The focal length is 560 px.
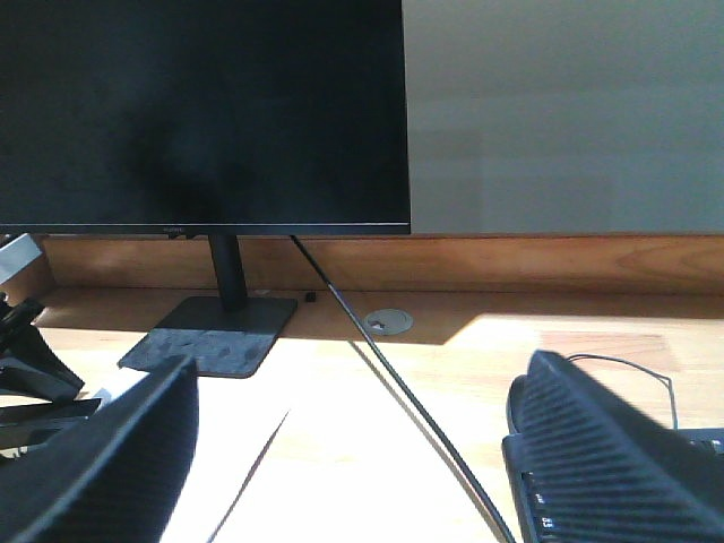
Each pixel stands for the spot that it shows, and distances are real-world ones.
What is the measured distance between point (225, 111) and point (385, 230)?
0.664 ft

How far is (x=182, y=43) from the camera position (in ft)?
1.809

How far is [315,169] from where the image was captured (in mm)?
571

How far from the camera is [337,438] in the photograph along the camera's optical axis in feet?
1.723

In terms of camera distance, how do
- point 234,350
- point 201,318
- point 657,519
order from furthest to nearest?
point 201,318, point 234,350, point 657,519

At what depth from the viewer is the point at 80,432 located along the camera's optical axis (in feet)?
0.270

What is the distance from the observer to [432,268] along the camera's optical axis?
776mm

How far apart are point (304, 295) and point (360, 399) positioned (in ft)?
0.845

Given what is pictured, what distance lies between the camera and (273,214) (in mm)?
602

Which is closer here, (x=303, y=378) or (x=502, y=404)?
(x=502, y=404)

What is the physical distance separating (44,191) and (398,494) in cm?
52.0

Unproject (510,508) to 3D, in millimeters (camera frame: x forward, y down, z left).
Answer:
(437, 196, -114)

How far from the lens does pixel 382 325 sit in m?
0.711

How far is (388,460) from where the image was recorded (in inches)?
19.35

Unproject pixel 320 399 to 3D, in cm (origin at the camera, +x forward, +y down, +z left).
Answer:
(58.1, 15.0, 4.4)

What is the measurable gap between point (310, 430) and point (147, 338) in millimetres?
294

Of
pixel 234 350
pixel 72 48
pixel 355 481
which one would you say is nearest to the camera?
pixel 355 481

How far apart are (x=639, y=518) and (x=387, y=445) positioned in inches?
18.05

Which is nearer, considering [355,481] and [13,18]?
[355,481]

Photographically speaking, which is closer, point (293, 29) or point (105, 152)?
point (293, 29)

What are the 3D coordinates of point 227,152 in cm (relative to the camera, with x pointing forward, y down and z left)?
(58.6, -10.8, 14.2)

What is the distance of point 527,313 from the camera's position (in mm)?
706

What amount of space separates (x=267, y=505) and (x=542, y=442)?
16.02 inches
